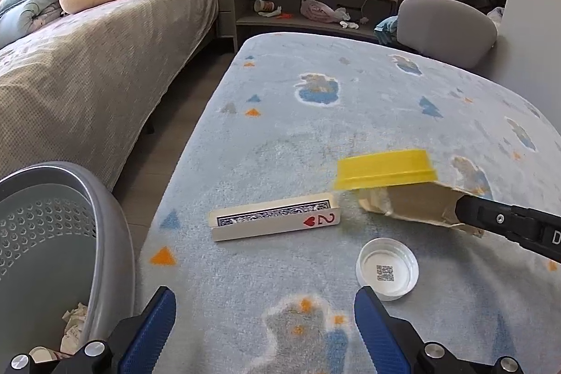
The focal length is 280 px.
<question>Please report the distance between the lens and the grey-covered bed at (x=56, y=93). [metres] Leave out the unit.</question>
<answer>0.426</answer>
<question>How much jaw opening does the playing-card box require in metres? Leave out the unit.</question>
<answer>0.021</answer>
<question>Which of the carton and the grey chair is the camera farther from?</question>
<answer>grey chair</answer>
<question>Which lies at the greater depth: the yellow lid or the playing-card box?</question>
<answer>playing-card box</answer>
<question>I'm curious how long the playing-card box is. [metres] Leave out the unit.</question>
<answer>0.084</answer>
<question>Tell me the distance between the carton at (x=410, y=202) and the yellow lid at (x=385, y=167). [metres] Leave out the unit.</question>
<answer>0.030</answer>
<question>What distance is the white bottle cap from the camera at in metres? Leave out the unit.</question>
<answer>0.168</answer>
